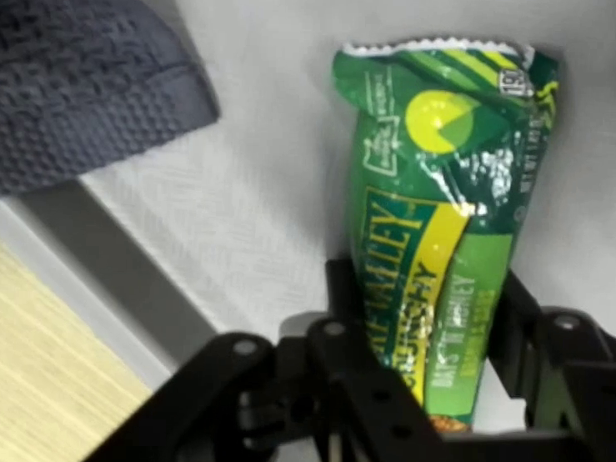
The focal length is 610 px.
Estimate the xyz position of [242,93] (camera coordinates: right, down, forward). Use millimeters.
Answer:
(-16, -34, 153)

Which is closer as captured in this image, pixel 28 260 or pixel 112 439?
pixel 112 439

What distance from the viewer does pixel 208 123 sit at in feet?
0.499

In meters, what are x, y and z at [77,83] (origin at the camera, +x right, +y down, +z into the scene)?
(-0.055, -0.035, 0.144)

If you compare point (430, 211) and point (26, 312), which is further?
point (26, 312)

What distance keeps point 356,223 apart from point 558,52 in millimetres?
63

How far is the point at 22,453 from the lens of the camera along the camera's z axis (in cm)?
21.1

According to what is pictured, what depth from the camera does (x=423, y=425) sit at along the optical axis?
0.088 metres

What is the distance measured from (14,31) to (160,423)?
0.100 meters

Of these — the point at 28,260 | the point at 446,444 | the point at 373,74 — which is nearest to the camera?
the point at 446,444

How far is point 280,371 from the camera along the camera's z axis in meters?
0.122

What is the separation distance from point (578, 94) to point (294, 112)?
0.228ft

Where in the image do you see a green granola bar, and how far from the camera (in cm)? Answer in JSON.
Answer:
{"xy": [457, 163], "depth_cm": 13.1}

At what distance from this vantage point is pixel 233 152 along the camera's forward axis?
159 mm

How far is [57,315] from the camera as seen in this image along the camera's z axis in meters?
0.187

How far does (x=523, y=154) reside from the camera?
5.15 inches

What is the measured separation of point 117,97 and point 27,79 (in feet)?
0.069

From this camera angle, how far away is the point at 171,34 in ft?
0.468
